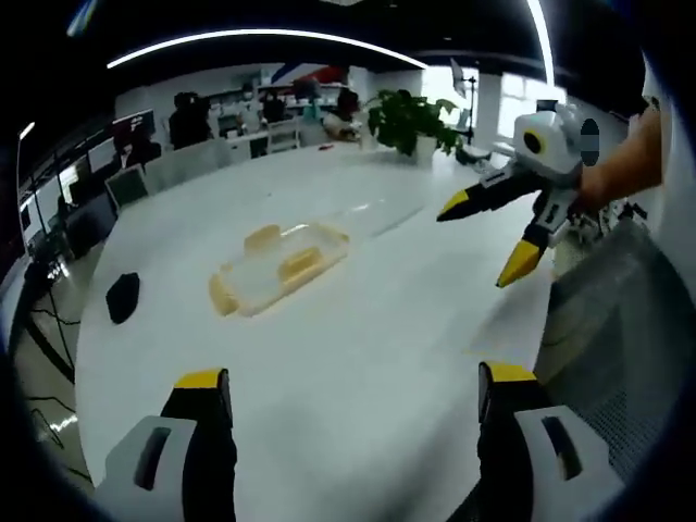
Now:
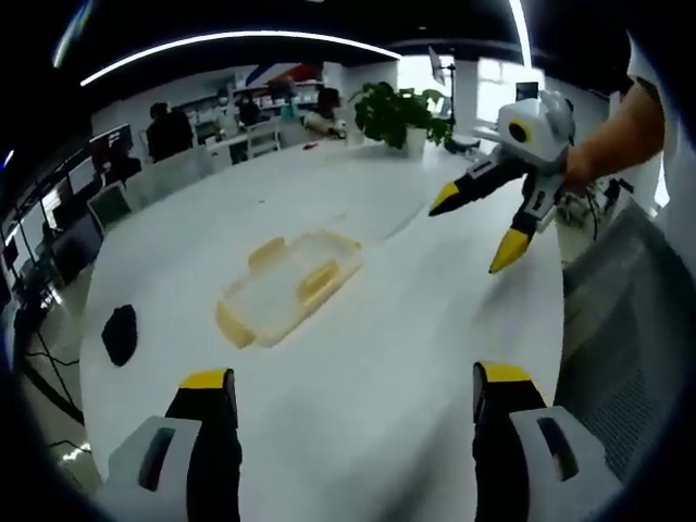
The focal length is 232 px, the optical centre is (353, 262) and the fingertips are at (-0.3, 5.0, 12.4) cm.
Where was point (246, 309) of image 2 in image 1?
[236, 284]
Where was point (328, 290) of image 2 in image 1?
[311, 274]
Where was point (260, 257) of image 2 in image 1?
[255, 240]
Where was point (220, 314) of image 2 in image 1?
[212, 285]
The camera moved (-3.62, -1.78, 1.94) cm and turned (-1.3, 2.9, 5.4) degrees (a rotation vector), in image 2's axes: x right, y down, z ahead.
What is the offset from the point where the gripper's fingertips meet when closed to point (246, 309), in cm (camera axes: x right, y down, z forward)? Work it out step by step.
Same point in image 1: (236, 284)
Lens distortion: too large to triangulate
Depth by eye: about 23.8 cm
Right of the camera: about -12.1 cm
Down from the camera: about 5.4 cm
From the fingertips = (right, down, depth) - fingertips = (-12.1, 5.4, 23.8) - (-0.3, 5.0, 12.4) = (-11.8, 0.4, 11.4) cm
Between the fingers? no
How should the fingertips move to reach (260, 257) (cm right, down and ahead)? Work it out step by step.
Same point in image 1: (255, 240)
Lens distortion: too large to triangulate
Depth by eye: about 27.4 cm
Right of the camera: about -11.7 cm
Down from the camera: about -0.6 cm
From the fingertips = (right, down, depth) - fingertips = (-11.7, -0.6, 27.4) - (-0.3, 5.0, 12.4) = (-11.4, -5.6, 15.0) cm
Between the fingers? no
